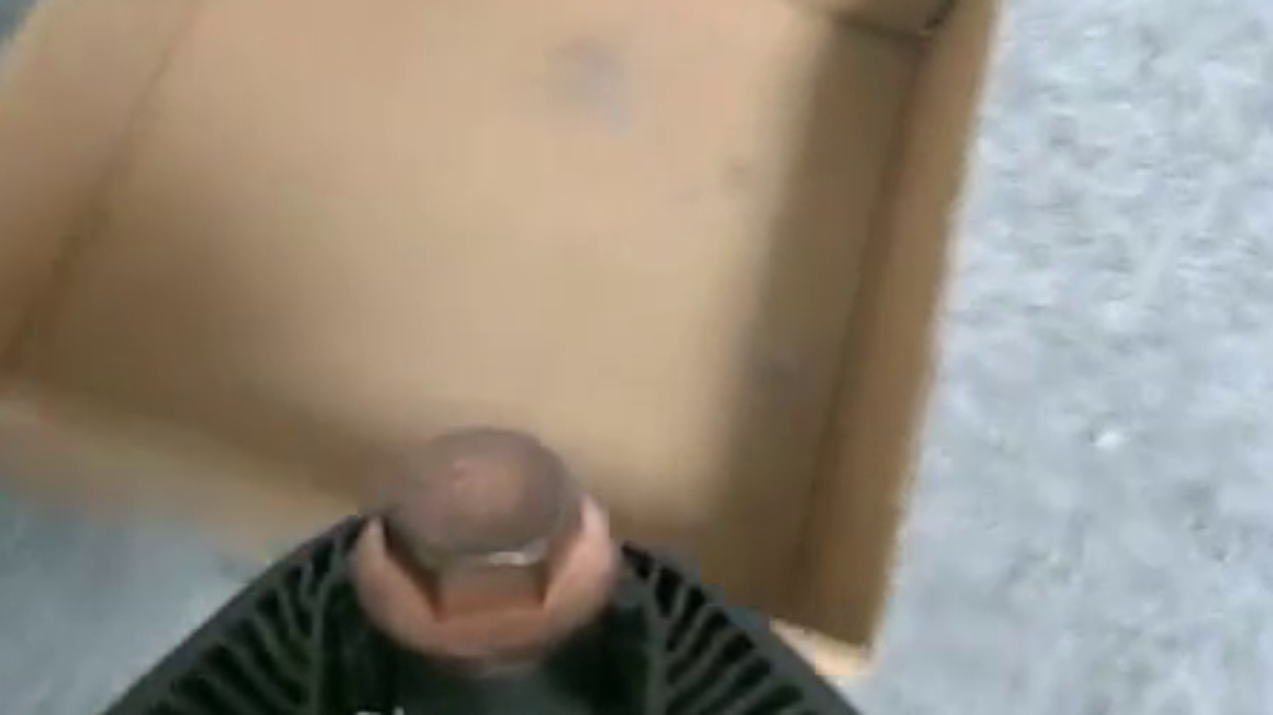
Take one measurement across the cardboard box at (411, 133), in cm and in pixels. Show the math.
True span ≈ 15.8 cm
Edge pixels: (23, 29), (942, 277)
Span in pixels = √((942 - 23)² + (277 - 29)²) = 952 px
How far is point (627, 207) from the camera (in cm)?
26.5
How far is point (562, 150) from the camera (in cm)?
26.8
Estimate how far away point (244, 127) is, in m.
0.262
